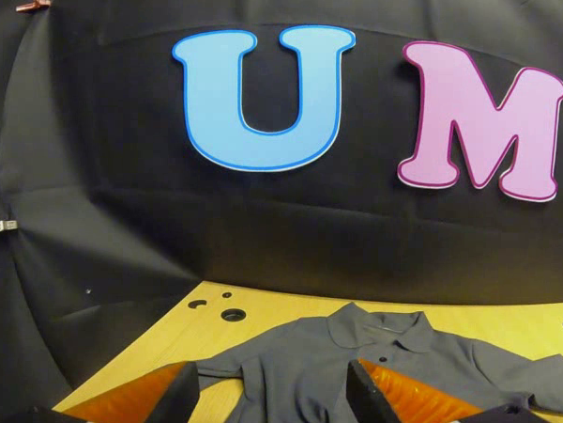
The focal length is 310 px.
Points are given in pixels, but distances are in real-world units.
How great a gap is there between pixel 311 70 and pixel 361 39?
109 millimetres

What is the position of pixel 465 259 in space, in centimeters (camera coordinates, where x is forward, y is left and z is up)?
(53.8, -38.8, -10.7)

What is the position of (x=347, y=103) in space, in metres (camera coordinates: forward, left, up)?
(0.462, -0.110, 0.203)

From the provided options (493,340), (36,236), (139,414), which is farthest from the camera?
(36,236)

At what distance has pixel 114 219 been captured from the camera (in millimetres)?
665

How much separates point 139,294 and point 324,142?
60.3cm

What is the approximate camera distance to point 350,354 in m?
0.434

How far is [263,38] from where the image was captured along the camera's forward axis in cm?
44.4

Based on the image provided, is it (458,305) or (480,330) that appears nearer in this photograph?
(480,330)

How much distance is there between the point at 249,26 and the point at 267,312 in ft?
2.039

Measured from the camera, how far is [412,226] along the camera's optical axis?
531 millimetres

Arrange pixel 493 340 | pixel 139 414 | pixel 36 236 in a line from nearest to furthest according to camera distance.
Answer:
pixel 139 414
pixel 493 340
pixel 36 236

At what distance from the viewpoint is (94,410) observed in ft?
0.250

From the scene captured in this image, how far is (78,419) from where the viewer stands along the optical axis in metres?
0.061

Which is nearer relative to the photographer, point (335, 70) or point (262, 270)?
point (335, 70)

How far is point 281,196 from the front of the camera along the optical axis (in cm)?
56.2

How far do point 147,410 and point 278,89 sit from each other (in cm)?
51.2

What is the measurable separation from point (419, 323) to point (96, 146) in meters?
0.832

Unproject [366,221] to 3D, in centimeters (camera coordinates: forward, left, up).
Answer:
(54.8, -16.0, -2.0)

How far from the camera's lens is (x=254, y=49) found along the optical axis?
1.490 ft

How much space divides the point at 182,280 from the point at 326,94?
596mm

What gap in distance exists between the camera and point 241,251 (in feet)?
2.100

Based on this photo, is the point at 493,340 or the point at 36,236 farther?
the point at 36,236
